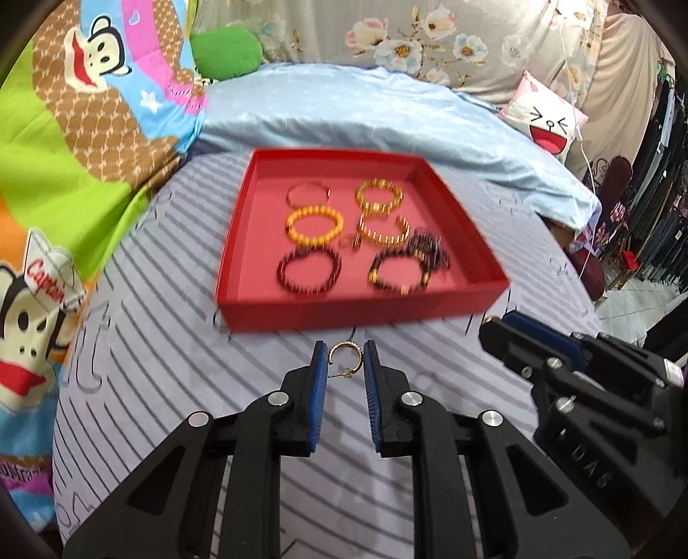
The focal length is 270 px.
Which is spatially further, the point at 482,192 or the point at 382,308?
the point at 482,192

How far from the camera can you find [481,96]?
935 millimetres

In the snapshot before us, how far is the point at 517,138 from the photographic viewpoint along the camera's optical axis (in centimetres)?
73.0

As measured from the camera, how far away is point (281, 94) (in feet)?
1.783

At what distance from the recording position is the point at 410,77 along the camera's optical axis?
92.2 cm

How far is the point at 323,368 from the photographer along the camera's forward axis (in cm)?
10.1

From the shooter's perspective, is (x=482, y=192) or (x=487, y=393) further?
(x=482, y=192)

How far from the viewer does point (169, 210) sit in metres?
0.284

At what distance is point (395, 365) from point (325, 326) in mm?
65

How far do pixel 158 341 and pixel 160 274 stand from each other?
7.7 cm

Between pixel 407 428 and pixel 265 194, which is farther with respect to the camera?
pixel 265 194

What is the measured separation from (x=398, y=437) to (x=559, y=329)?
298 mm

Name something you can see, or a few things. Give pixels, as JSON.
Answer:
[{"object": "earring", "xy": [343, 353]}]

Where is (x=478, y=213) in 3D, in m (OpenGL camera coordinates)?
(0.204, 0.100, -0.356)

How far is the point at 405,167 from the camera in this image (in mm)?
359

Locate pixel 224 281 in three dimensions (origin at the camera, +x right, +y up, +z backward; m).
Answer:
(-0.088, -0.001, -0.182)

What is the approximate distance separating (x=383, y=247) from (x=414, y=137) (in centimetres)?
32.9

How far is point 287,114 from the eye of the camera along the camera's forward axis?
43.8 centimetres
